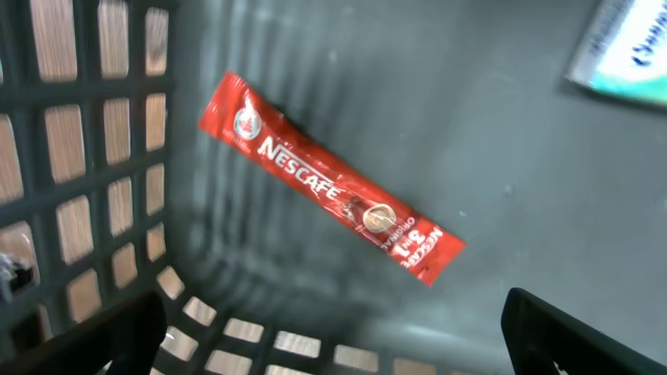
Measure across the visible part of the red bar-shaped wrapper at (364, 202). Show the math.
Actual size ≈ 15.6 cm
Edge pixels: (213, 97), (449, 261)
Apparent size = √((449 − 213)² + (261 − 97)²) = 287 px
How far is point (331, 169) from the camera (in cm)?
17.7
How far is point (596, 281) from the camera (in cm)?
19.1
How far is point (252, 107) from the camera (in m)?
0.165
